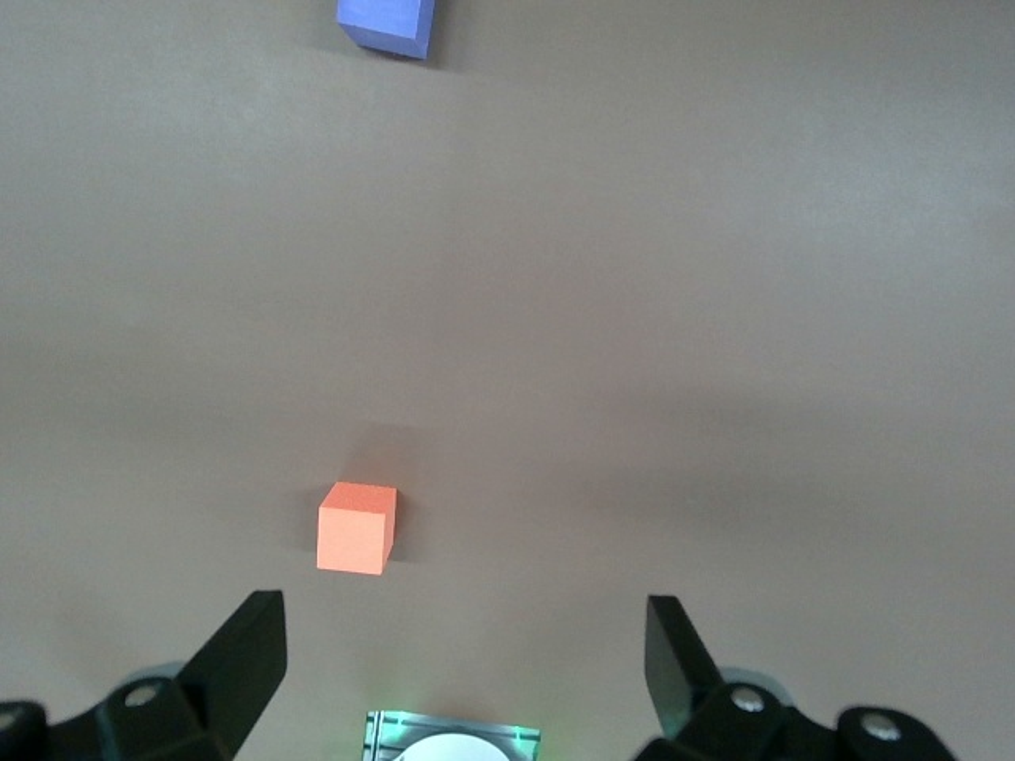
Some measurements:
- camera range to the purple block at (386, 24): 44.9 cm
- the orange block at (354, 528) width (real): 6.9 cm
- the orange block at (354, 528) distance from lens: 56.0 cm
